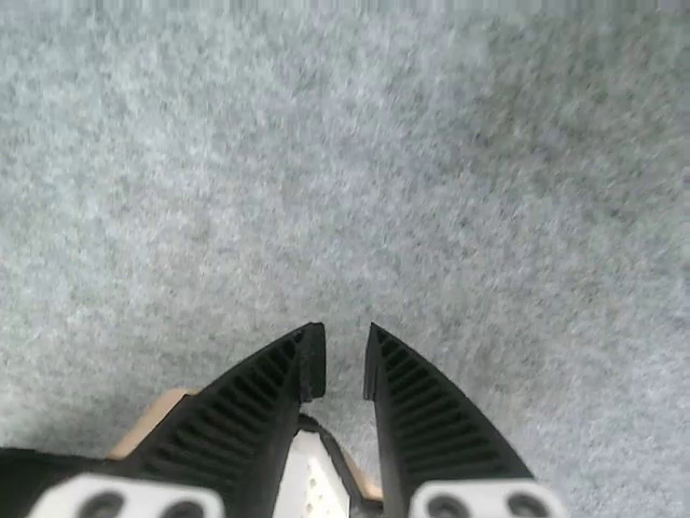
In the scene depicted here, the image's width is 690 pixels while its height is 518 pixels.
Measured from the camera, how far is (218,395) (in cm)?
9.9

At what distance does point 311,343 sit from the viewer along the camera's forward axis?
12.3 centimetres

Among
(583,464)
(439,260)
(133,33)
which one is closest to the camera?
(133,33)

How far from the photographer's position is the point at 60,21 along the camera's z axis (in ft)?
0.531

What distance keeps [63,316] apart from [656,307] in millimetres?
252

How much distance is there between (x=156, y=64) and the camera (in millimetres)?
167

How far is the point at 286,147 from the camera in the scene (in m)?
0.178

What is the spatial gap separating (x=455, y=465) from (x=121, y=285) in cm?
17.0

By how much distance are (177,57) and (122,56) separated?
0.019 metres

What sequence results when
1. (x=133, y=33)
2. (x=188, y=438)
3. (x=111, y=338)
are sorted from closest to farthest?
(x=188, y=438), (x=133, y=33), (x=111, y=338)

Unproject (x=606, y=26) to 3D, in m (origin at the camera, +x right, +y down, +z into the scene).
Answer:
(0.081, -0.075, 0.158)

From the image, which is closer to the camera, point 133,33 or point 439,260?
point 133,33

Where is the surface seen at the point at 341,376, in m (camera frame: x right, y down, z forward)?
(-0.006, 0.053, 0.221)

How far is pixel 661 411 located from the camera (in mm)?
226

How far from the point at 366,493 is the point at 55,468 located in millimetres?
157

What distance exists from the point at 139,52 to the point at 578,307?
193 millimetres

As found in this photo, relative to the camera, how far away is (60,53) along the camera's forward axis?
0.166 metres

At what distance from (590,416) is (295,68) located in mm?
199

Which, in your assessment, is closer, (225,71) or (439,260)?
(225,71)

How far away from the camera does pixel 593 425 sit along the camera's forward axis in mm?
230

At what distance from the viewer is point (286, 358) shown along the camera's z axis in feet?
0.388

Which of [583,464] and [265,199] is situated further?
[583,464]

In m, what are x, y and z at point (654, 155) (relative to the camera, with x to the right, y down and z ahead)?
(0.108, -0.037, 0.175)
